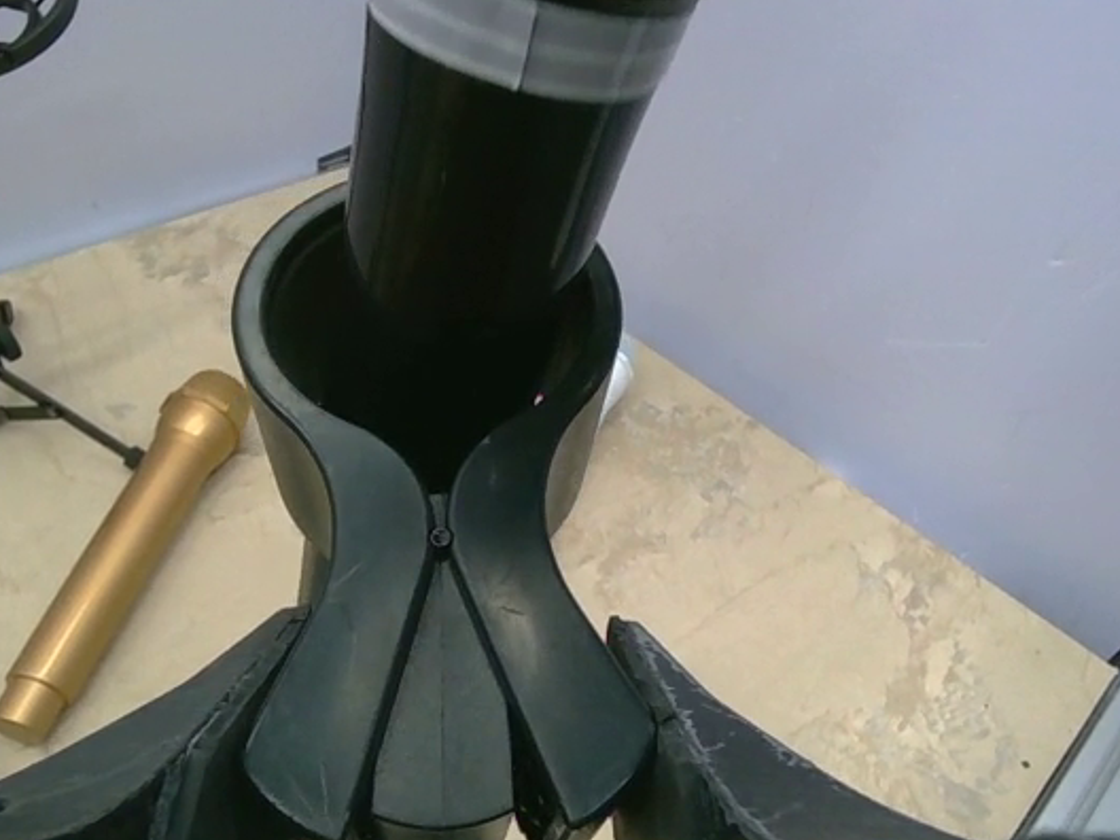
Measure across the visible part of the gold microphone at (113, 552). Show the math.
Physical span: about 3.4 cm
Edge pixels: (91, 540), (152, 575)
Span in the image = sqrt((152 - 91)^2 + (575 - 540)^2) = 70 px
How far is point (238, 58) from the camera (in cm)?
71.8
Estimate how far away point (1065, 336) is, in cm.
50.1
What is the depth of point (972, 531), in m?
0.591
